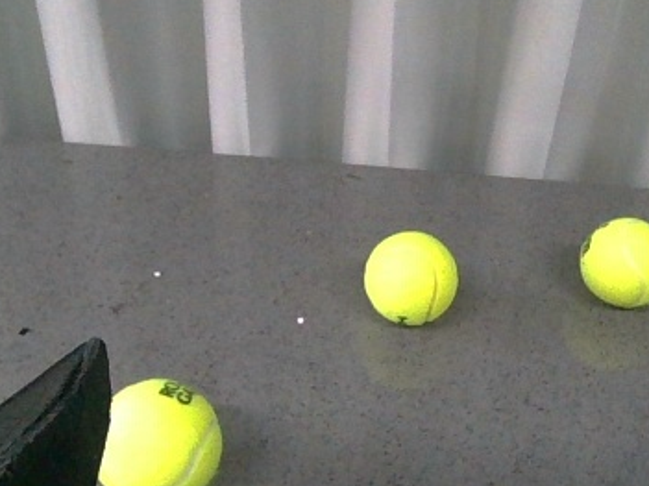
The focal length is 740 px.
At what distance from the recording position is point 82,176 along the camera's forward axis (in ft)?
2.276

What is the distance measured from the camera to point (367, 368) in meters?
0.496

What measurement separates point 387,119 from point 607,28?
216 mm

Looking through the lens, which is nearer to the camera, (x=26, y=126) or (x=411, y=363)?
(x=411, y=363)

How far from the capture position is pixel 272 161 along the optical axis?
738 mm

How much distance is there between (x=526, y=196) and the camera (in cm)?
70.5

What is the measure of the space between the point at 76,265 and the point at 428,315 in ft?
0.895

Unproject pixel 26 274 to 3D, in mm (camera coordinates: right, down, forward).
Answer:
(-226, 24, 564)

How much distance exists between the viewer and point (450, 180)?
2.377 ft

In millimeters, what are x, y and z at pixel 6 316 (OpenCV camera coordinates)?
(-223, 52, 522)

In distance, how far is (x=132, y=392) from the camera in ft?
1.275

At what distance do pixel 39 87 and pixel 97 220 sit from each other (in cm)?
21.0

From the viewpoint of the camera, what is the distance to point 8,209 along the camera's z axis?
2.096 ft

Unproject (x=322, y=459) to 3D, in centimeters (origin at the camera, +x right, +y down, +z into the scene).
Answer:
(-0.1, 12.5, 43.1)

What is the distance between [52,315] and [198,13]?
314mm

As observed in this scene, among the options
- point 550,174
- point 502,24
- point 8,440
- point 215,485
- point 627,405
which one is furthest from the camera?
point 550,174

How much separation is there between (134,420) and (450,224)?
0.364m

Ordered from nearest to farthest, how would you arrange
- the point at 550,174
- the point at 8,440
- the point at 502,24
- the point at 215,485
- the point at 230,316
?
the point at 8,440, the point at 215,485, the point at 230,316, the point at 502,24, the point at 550,174

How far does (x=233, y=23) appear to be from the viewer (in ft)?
2.173

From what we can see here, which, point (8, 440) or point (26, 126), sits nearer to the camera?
point (8, 440)

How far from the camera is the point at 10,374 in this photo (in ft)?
1.560

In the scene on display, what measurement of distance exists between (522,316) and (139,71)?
0.437m

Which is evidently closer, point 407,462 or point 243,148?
point 407,462
